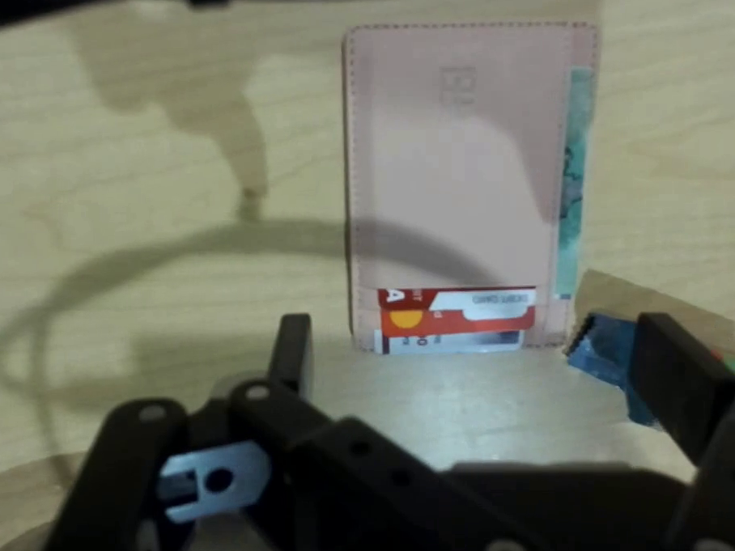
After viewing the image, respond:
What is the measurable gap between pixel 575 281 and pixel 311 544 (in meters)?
0.141

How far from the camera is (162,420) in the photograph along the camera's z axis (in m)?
0.104

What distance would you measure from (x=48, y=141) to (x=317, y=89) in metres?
0.088

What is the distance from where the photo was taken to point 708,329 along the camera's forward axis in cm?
22.8

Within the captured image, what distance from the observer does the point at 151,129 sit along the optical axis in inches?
7.56

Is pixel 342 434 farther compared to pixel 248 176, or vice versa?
pixel 248 176

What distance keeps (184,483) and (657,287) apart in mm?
183

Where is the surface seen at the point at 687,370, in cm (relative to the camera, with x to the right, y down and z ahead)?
(7.2, 2.1, 13.5)

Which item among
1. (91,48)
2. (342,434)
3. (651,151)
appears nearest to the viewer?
(342,434)

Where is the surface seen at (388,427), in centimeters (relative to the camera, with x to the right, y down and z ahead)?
(0.8, 6.0, 23.3)

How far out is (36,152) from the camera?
0.192 meters

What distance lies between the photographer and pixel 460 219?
196mm

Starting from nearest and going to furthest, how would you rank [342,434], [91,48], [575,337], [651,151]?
[342,434]
[91,48]
[651,151]
[575,337]

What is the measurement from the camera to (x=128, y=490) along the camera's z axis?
0.288 ft

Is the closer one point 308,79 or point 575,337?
point 308,79

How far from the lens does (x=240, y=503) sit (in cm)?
11.6

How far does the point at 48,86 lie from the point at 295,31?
0.079 meters

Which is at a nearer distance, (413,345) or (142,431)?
(142,431)

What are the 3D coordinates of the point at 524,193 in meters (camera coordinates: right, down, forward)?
(0.051, -0.027, 0.194)

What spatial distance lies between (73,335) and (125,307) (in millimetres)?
22

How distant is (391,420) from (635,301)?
103 millimetres

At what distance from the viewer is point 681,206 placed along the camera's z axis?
0.693ft

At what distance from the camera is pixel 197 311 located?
213 mm
